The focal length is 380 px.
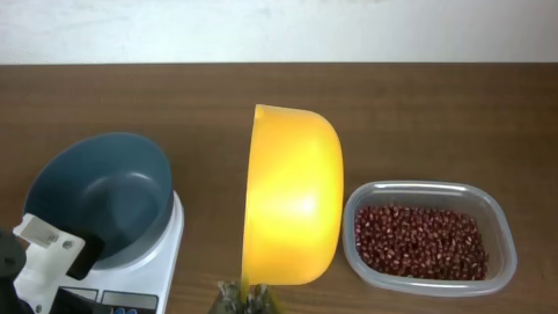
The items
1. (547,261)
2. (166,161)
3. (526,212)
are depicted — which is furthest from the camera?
(526,212)

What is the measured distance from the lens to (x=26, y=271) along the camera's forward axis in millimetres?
294

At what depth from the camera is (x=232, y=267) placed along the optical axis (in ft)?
1.479

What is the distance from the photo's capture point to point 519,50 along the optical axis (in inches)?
24.33

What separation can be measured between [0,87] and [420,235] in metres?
0.758

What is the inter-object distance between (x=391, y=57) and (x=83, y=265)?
55.2cm

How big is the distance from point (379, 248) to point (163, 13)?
0.482 m

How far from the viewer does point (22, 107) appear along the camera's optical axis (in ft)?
2.084

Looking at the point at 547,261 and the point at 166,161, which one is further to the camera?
the point at 547,261

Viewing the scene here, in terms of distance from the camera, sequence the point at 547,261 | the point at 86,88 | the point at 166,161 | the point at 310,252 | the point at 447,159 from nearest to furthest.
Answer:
1. the point at 310,252
2. the point at 166,161
3. the point at 547,261
4. the point at 447,159
5. the point at 86,88

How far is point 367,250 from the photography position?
408 millimetres

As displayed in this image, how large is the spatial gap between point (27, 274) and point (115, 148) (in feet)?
0.619

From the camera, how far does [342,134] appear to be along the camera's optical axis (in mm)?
564

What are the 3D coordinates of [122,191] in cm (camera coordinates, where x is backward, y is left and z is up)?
(-46.8, 20.2, -4.5)

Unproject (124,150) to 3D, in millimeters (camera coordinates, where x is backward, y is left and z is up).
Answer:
(-449, 190, 9)

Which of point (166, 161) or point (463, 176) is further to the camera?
point (463, 176)

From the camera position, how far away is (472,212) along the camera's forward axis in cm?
42.4

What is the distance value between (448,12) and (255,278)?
1.937ft

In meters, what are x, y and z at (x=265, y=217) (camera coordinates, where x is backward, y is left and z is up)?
(-0.097, 0.004, -0.016)

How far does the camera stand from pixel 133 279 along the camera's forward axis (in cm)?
42.0

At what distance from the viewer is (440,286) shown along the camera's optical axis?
0.356m

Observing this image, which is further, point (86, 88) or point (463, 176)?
point (86, 88)

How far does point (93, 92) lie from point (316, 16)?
1.332 ft
